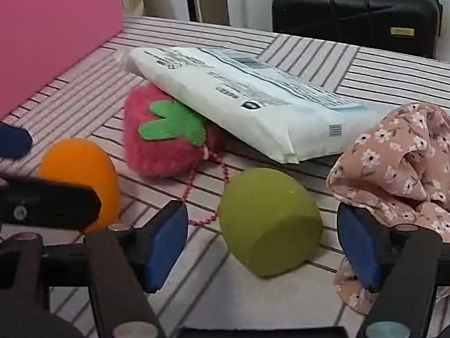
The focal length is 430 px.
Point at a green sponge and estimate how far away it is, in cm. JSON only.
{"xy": [270, 219], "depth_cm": 14.3}
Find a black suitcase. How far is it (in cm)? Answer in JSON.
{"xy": [397, 17], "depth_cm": 77.1}
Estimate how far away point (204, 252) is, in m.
0.172
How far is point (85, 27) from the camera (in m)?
0.331
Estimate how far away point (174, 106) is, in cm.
20.1
